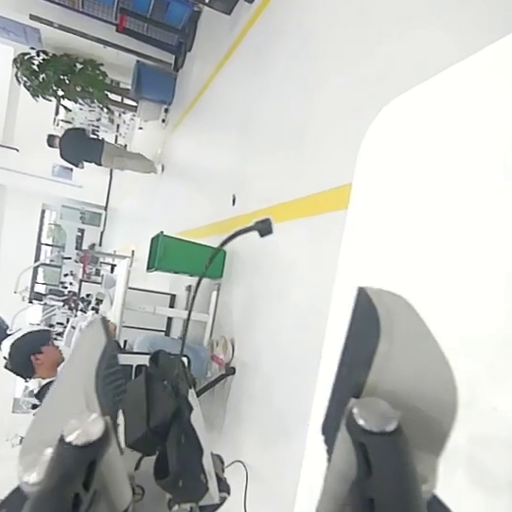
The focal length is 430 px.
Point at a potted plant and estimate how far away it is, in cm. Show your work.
Location: (74, 79)
Opposite edges: (13, 69), (123, 89)
Size in pixels = sqrt((123 - 13)^2 + (89 - 69)^2) = 112 px
True size: about 123.7 cm
Distance = focal length * true size / size in pixels = 430 * 123.7 / 112 = 474.9 cm
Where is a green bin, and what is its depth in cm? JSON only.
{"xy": [179, 256], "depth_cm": 268.7}
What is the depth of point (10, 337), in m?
2.650
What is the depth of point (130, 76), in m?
5.040
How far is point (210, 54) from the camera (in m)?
3.827
